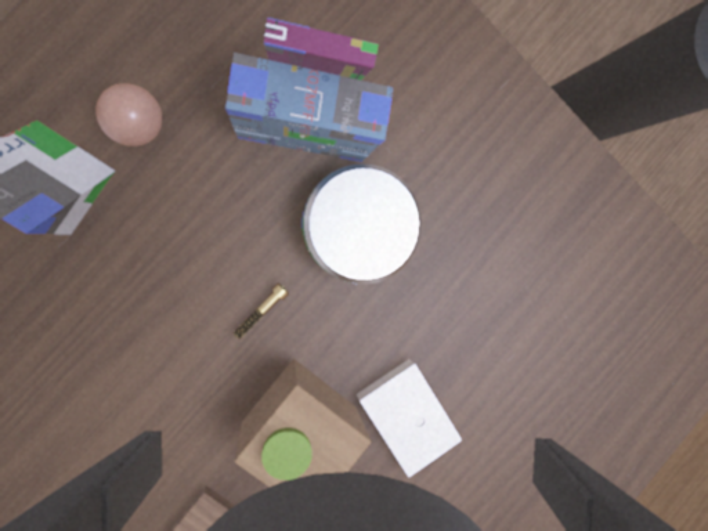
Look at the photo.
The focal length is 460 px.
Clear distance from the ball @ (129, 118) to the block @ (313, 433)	18.6 cm
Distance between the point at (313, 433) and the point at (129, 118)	23.2 cm
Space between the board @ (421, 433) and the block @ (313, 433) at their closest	0.6 cm
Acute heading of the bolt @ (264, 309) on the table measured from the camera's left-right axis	45 deg
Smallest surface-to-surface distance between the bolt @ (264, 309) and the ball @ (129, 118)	13.1 cm
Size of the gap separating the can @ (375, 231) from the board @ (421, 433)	7.2 cm
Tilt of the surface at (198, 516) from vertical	89 deg
